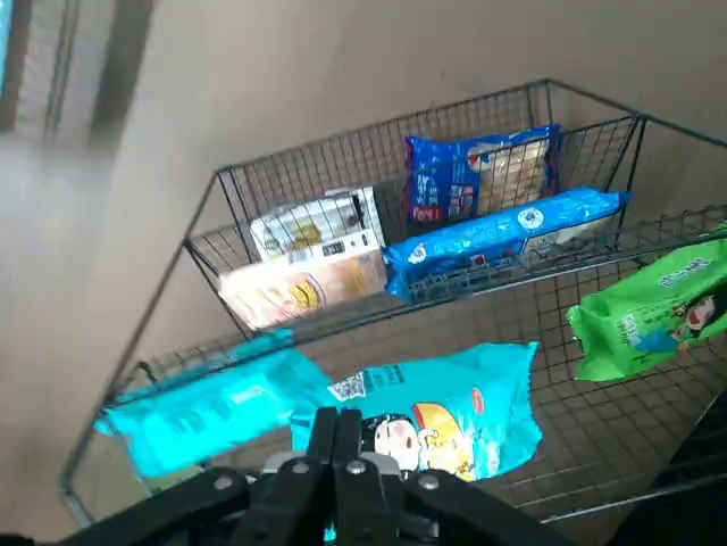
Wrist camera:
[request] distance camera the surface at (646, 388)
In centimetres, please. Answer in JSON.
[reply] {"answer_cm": 70.3}
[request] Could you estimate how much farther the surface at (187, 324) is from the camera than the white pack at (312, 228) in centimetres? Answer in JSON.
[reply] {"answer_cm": 9.7}
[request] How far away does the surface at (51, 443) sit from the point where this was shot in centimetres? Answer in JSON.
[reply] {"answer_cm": 68.7}
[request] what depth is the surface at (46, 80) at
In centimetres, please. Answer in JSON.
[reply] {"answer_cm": 52.3}
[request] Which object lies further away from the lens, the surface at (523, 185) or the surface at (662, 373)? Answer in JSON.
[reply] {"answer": "surface at (662, 373)"}
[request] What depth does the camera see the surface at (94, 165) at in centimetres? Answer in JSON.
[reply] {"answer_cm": 55.6}
